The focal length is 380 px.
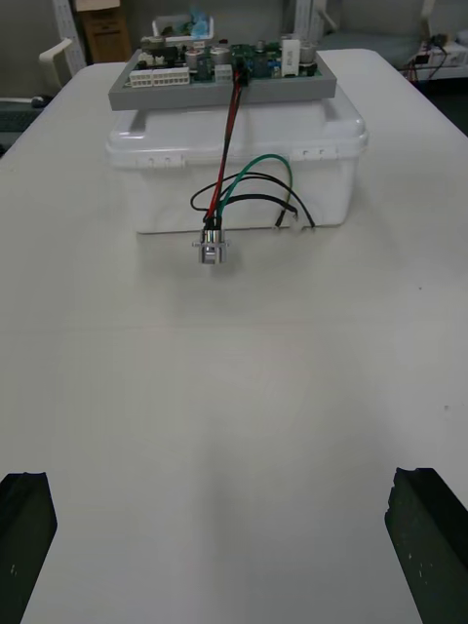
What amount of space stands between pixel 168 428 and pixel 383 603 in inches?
6.13

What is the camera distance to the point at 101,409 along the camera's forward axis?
27.8 cm

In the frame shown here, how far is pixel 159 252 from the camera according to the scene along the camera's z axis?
1.343 feet

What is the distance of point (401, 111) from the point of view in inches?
26.28

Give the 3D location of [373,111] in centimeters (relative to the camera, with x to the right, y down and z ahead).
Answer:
(25.6, -35.7, 67.8)

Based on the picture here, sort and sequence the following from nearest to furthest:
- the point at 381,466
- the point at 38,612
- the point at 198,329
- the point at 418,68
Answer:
1. the point at 38,612
2. the point at 381,466
3. the point at 198,329
4. the point at 418,68

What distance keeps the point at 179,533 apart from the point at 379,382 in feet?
0.557

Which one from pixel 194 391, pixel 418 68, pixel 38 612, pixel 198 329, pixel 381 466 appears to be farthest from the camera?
pixel 418 68

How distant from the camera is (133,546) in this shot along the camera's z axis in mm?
214

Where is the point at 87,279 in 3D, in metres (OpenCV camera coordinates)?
(-0.143, -0.031, 0.382)

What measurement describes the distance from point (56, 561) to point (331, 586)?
15.0cm

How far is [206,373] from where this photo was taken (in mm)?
295

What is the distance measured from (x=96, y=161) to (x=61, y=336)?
363 millimetres

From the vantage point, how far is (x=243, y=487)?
0.767 feet

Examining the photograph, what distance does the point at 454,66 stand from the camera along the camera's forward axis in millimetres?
2494

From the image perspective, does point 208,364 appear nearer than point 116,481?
No

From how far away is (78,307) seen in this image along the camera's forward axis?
13.92 inches

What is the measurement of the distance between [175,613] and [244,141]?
1.140 ft

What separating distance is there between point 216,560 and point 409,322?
9.12 inches

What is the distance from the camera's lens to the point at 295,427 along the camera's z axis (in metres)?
0.260

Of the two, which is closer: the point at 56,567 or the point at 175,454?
the point at 56,567

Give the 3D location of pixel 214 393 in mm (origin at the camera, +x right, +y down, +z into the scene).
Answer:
(-12, 61, 282)

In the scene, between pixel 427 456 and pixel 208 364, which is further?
pixel 208 364
